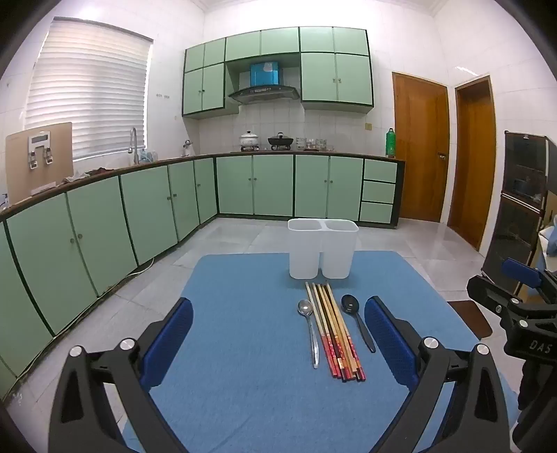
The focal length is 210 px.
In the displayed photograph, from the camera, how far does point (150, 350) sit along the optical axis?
0.063m

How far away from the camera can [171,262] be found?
5.023 feet

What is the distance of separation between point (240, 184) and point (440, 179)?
2684mm

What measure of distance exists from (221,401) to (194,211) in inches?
79.20

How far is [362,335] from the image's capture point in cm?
31.3

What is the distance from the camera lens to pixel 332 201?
2.208 m

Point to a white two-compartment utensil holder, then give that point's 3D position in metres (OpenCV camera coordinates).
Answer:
(322, 248), at (0.095, 0.025, 0.450)

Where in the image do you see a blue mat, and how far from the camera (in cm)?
(244, 366), 26.8 cm

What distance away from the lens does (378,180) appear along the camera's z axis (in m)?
1.996

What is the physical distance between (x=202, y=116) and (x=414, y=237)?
3027 millimetres

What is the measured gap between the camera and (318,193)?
7.252 ft

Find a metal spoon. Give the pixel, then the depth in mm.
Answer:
(310, 329), 335 mm

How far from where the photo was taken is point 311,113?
7.652 feet

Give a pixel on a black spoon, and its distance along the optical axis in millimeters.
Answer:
(357, 321), 349 millimeters

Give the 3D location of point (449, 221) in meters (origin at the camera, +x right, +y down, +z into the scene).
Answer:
(2.394, -0.224, 2.268)

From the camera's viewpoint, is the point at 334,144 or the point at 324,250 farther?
the point at 334,144

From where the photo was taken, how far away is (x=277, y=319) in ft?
1.190

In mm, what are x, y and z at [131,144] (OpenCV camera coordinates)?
(-1216, -768, 1331)

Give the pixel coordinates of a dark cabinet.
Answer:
[522, 209]

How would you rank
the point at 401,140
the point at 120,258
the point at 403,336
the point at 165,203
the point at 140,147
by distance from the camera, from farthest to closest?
the point at 401,140 → the point at 140,147 → the point at 165,203 → the point at 120,258 → the point at 403,336

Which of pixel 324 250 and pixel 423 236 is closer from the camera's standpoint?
pixel 324 250

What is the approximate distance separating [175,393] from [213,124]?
3.115m
